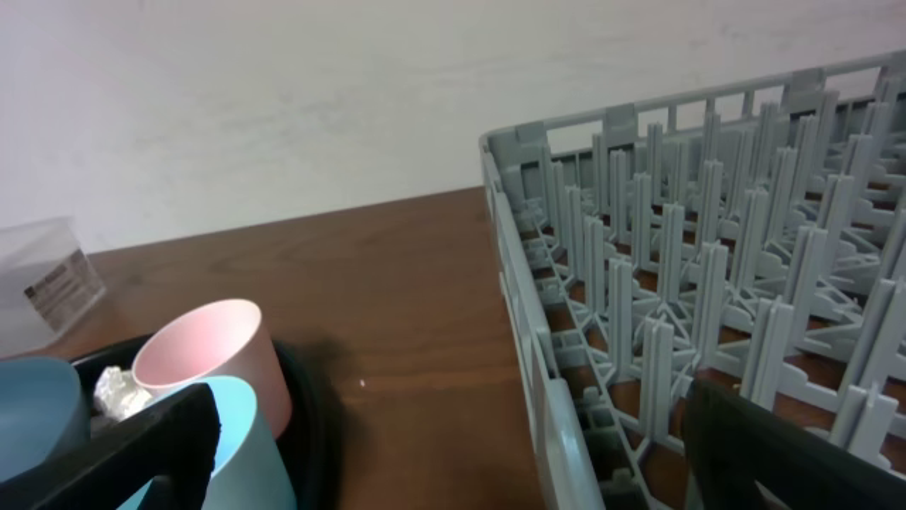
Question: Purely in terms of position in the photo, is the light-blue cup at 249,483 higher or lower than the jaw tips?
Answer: Lower

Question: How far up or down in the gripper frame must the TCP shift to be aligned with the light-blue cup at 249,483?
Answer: Down: 11.1 cm

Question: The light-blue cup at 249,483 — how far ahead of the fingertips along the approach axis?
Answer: About 7.3 cm

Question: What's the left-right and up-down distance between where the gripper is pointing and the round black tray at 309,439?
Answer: Left: 8.7 cm / down: 15.1 cm

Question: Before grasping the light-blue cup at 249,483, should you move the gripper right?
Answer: Nope

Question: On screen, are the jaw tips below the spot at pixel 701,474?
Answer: Nope

